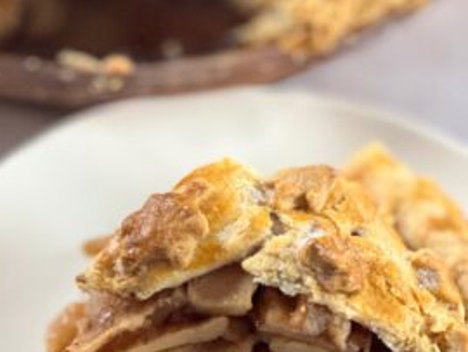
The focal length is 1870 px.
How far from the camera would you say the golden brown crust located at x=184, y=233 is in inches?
~20.2 inches
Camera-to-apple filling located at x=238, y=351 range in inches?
~20.6 inches
